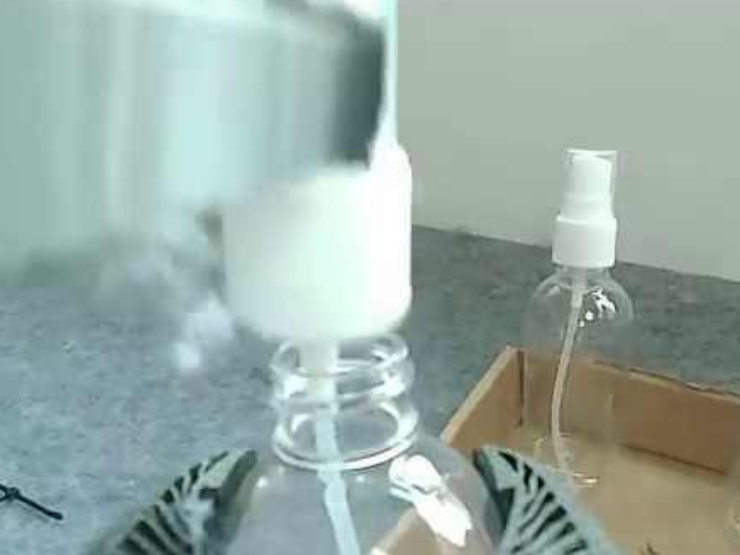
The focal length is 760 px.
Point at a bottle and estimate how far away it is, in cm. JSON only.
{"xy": [579, 317], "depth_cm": 28.8}
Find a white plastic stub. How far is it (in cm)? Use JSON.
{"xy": [315, 249], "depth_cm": 8.9}
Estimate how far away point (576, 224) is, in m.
0.272
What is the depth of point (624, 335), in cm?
29.5
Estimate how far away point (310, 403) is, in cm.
10.1
